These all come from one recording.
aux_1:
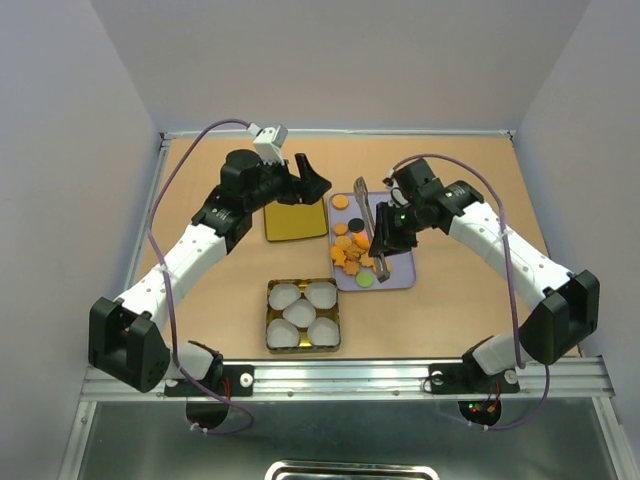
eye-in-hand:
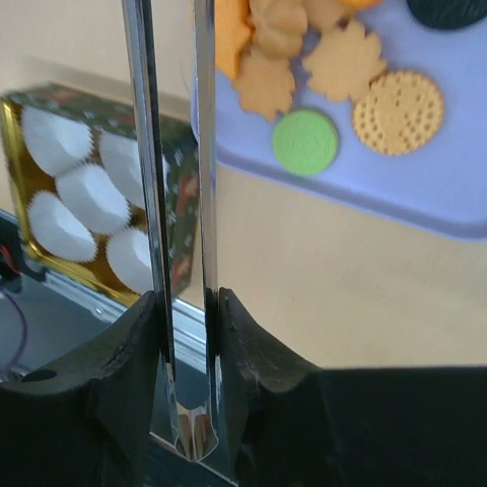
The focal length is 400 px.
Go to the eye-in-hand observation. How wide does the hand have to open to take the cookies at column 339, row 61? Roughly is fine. around 3 cm
